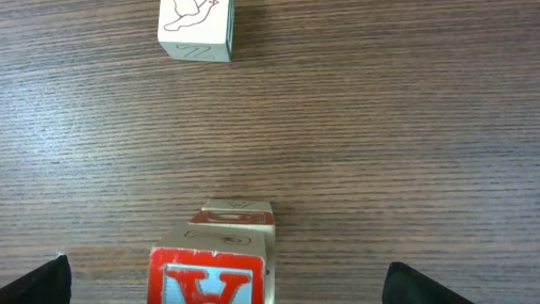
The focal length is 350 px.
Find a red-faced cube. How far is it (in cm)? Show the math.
Location: (207, 258)
Edge pixels: (148, 283), (263, 288)
Apparent size = sqrt((263 - 148)^2 + (288 - 283)^2) = 115 px
Actual size ≈ 2.9 cm
Depth = focal length * actual size / apparent size = 350 * 2.9 / 115 = 8.8 cm
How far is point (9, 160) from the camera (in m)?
0.187
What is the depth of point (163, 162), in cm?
18.0
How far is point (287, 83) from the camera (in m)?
0.175
